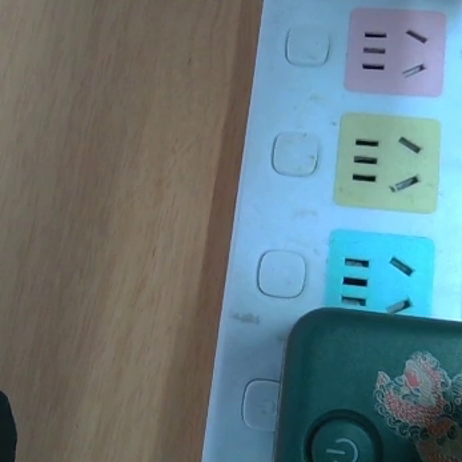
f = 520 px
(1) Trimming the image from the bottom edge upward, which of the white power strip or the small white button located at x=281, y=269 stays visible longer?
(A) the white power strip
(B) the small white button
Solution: (A) the white power strip
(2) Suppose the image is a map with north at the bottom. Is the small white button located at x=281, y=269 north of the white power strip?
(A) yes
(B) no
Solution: (A) yes
